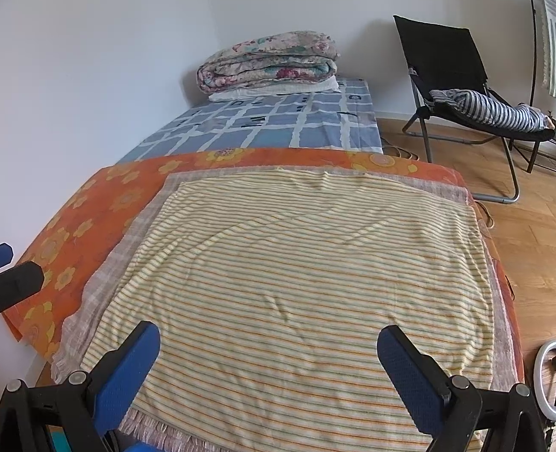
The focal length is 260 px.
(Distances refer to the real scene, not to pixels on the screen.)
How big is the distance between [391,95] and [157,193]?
1.65 m

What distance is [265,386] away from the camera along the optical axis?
237mm

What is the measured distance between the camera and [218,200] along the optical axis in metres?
0.49

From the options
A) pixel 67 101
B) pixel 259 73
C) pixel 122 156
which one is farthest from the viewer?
pixel 259 73

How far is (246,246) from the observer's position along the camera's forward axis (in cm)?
38.9

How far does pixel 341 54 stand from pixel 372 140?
1.17 meters

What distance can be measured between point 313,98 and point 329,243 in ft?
3.22

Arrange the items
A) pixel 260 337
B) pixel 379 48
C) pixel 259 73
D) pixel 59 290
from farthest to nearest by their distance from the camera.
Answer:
pixel 379 48, pixel 259 73, pixel 59 290, pixel 260 337

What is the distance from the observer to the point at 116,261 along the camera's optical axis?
411mm

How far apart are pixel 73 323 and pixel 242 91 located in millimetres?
1293

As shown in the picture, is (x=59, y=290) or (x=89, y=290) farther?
(x=59, y=290)

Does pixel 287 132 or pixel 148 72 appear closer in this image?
pixel 287 132

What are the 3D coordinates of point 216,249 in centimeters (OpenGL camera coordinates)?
(-9.3, -3.5, -39.3)

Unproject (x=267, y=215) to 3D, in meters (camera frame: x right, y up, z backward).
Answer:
(-0.018, 0.017, -0.437)

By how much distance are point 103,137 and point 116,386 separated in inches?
43.97

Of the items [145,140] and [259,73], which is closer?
[145,140]

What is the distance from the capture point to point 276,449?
0.18 metres

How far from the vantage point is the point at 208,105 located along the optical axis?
1.31 metres

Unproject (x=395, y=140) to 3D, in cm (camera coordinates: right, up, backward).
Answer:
(69.1, 51.0, -138.0)

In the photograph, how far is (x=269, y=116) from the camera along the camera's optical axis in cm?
97.4

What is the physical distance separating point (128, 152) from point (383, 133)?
1412 mm

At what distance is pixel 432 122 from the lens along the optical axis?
1540 millimetres

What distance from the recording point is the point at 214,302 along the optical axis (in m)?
0.32
